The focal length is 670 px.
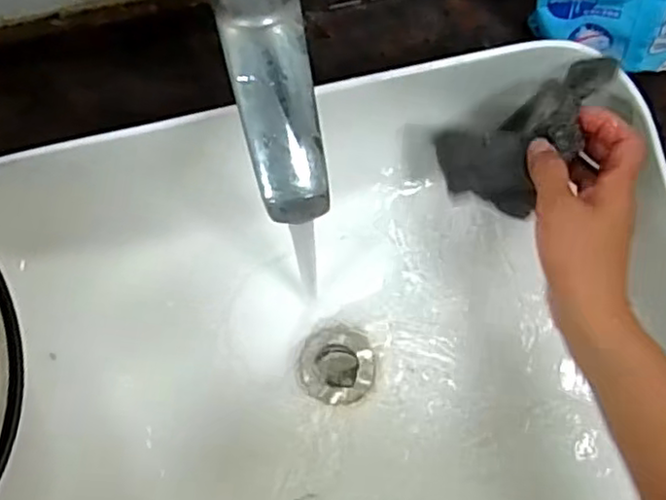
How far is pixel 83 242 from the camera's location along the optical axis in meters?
0.506

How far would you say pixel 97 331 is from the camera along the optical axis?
50.6 cm

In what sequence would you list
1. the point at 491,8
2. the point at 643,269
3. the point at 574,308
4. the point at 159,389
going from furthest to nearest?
the point at 491,8
the point at 159,389
the point at 643,269
the point at 574,308

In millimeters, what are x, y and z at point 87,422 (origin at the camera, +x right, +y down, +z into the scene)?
(-178, 126, 493)

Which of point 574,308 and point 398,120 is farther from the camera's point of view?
point 398,120

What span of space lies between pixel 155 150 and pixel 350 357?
0.723 ft

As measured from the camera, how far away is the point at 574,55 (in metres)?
0.453

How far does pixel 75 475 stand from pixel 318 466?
0.175 metres

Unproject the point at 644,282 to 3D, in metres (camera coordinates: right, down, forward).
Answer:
(0.217, 0.023, 0.458)

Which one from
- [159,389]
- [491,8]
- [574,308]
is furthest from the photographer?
[491,8]

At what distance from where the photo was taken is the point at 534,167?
41.4cm

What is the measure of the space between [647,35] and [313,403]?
0.394 metres

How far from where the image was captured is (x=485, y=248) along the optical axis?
0.534 meters

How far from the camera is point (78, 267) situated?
0.504m

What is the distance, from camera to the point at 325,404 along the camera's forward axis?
0.527 meters

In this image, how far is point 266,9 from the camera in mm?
325

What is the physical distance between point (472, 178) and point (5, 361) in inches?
12.27

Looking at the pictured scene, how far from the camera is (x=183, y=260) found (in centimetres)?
52.4

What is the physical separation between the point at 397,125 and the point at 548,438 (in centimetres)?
27.5

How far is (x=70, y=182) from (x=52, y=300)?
0.087m

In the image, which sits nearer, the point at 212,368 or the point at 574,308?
the point at 574,308

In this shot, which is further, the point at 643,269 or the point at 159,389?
the point at 159,389

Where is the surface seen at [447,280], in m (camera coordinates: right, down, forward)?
(0.092, 0.025, 0.534)
